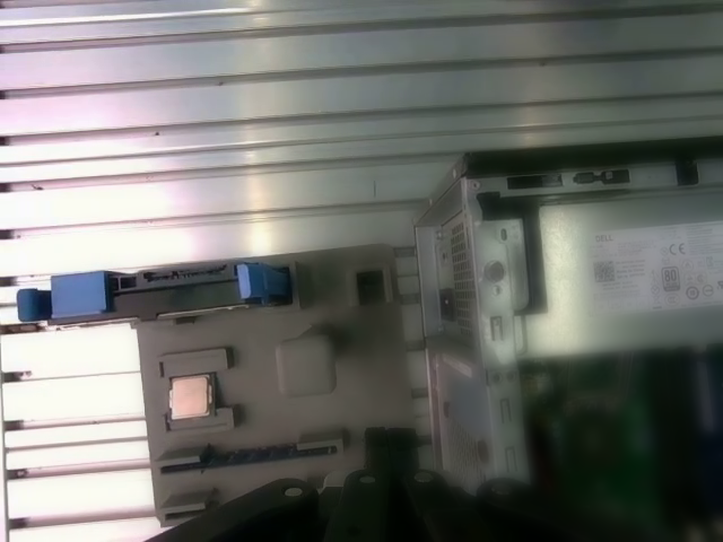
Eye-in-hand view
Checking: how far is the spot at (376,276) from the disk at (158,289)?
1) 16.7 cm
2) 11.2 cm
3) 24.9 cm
1)
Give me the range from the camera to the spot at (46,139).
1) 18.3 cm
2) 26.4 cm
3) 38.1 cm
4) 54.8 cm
3)
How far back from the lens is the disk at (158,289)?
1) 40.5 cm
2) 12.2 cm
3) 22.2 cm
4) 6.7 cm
3)
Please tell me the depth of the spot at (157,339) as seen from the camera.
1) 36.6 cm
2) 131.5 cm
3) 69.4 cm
1)
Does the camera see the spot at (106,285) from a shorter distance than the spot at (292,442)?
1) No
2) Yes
2)
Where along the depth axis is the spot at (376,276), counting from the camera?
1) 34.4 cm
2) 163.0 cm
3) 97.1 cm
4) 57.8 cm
1)
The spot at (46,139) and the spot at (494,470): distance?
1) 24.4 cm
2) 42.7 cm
2)
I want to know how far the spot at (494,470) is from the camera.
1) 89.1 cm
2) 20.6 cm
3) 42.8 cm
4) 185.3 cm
2)
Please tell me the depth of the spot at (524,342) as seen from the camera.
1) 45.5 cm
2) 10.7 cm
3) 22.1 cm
3)
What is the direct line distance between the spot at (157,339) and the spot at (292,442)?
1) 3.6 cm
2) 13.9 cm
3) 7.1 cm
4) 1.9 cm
2)
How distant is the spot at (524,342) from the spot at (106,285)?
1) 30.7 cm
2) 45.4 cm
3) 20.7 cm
3)
